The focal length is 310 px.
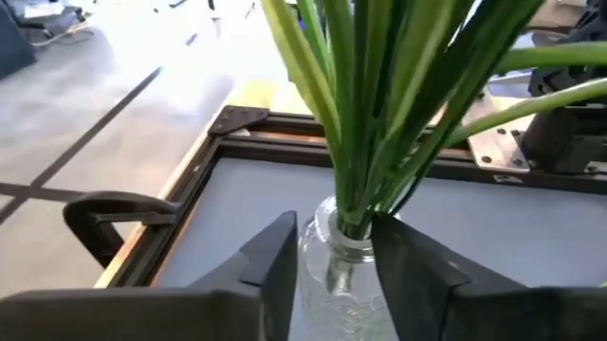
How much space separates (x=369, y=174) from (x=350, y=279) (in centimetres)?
5.0

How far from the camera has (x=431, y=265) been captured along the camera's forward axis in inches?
2.61

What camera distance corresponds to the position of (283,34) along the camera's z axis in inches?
2.87

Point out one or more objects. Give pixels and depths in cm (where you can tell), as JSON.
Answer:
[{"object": "clear vase", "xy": [334, 260]}, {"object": "green stems", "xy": [379, 104], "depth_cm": 7.6}]

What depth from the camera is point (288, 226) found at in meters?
0.091

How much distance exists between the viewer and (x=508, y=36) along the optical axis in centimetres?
6.3

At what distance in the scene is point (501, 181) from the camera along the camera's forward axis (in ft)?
1.040

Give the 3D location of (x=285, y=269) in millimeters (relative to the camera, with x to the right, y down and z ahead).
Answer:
(-5, 25, 80)

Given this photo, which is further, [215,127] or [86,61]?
[86,61]

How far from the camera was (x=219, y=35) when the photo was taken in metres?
2.908

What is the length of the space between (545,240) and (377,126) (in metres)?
0.280

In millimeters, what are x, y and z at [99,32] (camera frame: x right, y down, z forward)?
(-2043, -1389, 2987)

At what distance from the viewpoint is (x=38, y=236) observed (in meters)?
1.283

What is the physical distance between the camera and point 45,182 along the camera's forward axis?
4.958 ft

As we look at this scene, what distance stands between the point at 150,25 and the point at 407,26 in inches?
149.02

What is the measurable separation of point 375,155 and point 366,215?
0.089ft

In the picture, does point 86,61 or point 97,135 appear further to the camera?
point 86,61

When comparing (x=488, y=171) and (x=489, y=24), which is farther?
(x=488, y=171)
